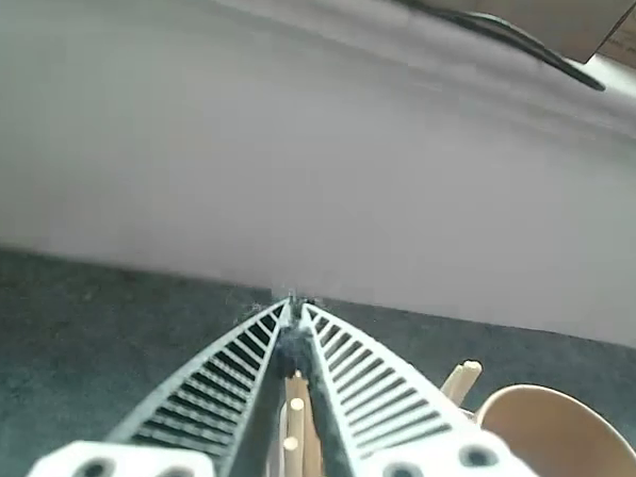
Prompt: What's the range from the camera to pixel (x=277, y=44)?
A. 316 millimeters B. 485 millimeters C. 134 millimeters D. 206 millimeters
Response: A.

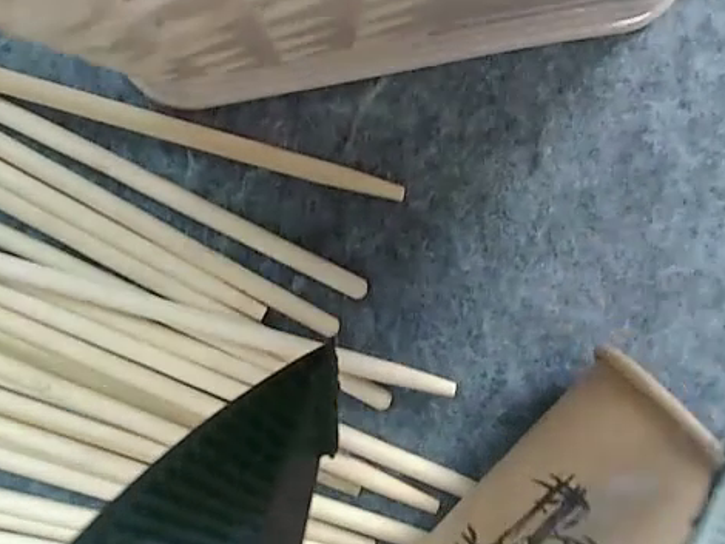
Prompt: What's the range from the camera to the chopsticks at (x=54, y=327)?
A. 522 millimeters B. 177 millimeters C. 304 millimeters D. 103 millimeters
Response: B.

